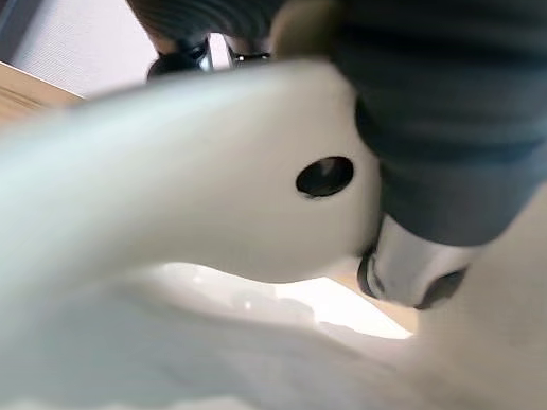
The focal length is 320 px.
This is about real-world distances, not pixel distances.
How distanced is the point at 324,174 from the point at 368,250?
0.029 metres

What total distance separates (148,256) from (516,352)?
12.1 cm

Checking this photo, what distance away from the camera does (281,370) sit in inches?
4.28

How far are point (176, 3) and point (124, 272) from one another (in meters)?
0.063

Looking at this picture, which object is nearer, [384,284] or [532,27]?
[532,27]

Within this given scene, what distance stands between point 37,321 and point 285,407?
77 millimetres

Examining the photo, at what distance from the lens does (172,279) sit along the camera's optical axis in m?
0.109

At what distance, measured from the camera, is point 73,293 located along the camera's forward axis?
3.12 inches

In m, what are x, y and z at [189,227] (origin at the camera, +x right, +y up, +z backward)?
(-0.019, -0.005, -0.072)

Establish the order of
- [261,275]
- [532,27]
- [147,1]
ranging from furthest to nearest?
[261,275], [147,1], [532,27]

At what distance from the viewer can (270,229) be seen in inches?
2.91

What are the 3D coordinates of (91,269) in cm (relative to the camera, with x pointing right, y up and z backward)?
(-4.1, -1.5, -7.3)

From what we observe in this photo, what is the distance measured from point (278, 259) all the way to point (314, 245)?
0.010 m

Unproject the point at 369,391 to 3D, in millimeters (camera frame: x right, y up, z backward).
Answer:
(32, -62, -108)

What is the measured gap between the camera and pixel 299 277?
0.089 metres

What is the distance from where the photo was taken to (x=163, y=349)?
9.8 cm

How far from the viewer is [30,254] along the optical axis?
0.200 feet

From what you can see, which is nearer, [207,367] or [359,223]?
[359,223]

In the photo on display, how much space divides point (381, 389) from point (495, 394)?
0.033 meters

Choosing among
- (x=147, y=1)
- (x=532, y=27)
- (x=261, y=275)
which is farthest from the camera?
(x=261, y=275)

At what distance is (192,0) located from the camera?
62mm

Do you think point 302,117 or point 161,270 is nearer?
point 302,117

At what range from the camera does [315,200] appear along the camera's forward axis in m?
0.067
